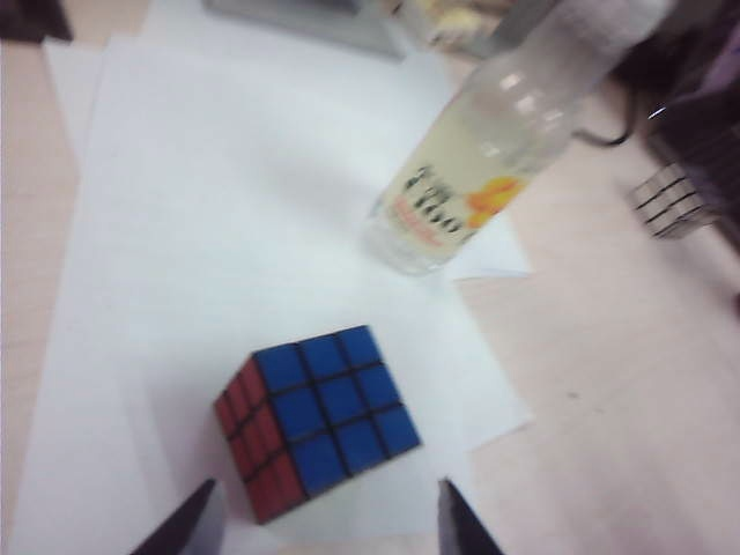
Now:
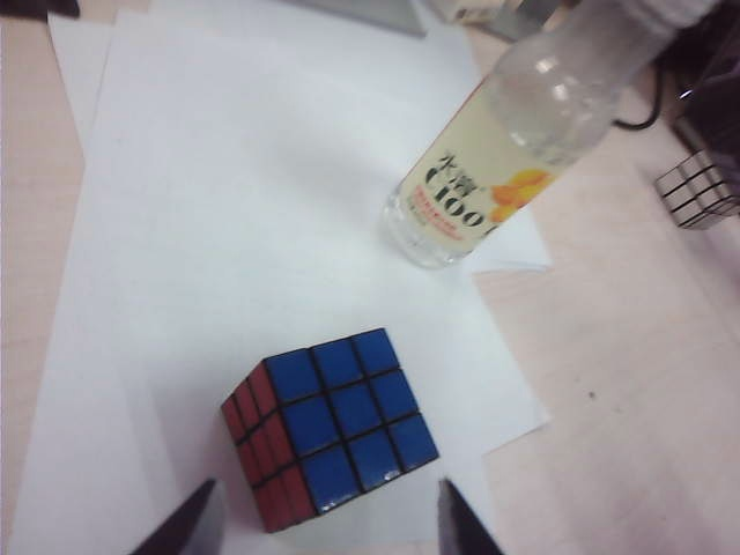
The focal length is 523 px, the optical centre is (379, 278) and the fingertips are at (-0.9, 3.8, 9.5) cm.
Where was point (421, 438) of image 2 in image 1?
[403, 427]
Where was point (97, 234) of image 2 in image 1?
[92, 241]
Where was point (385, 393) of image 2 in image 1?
[369, 385]
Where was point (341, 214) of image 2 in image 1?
[326, 224]
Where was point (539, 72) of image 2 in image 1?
[507, 86]
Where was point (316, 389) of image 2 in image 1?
[303, 380]
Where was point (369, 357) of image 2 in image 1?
[353, 351]
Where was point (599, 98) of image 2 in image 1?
[563, 109]
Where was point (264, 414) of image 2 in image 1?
[254, 405]
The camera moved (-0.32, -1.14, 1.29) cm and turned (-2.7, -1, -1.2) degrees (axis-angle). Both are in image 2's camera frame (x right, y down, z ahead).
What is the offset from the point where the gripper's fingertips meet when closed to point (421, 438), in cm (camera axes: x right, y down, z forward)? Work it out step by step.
In image 1: (403, 427)
Lens distortion: small
With the camera's turn undone = (403, 427) rotated by (2.7, 1, 1.2) degrees = (409, 401)
Shift in y = 401 − 438 = -37 px
Pixels from centre = 401 − 278 = 123 px
Depth = (focal length × move down − pixels from centre × move ahead) ÷ shift = (523 × (-1.14) − 123 × 1.29) ÷ (-37) = (-596.22 − 158.67) ÷ (-37) = -754.89 ÷ (-37) = 20.4 cm
Right of the camera = (x − centre x) × depth ÷ focal length = (421 − 379) × 20.4 ÷ 523 = 1.6 cm
Down from the camera = (y − centre y) × depth ÷ focal length = (438 − 278) × 20.4 ÷ 523 = 6.2 cm
Offset = (right, down, depth) − fingertips = (1.6, 6.2, 20.4) − (-0.9, 3.8, 9.5) = (2.5, 2.4, 10.9) cm
Would the fingertips close on that exact spot? no
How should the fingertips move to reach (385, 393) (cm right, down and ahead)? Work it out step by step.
In image 1: (369, 385)
Lens distortion: small
With the camera's turn undone = (369, 385) rotated by (2.7, 1, 1.2) degrees = (376, 359)
Shift in y = 359 − 393 = -34 px
Pixels from centre = 359 − 278 = 81 px
Depth = (focal length × move down − pixels from centre × move ahead) ÷ shift = (523 × (-1.14) − 81 × 1.29) ÷ (-34) = (-596.22 − 104.49) ÷ (-34) = -700.71 ÷ (-34) = 20.6 cm
Right of the camera = (x − centre x) × depth ÷ focal length = (385 − 379) × 20.6 ÷ 523 = 0.2 cm
Down from the camera = (y − centre y) × depth ÷ focal length = (393 − 278) × 20.6 ÷ 523 = 4.5 cm
Offset = (right, down, depth) − fingertips = (0.2, 4.5, 20.6) − (-0.9, 3.8, 9.5) = (1.1, 0.7, 11.1) cm
Would the fingertips close on that exact spot? no
